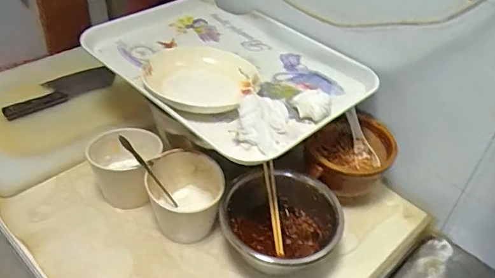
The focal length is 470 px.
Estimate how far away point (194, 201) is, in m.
0.670
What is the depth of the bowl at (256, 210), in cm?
70.4
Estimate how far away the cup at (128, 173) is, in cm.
77.2
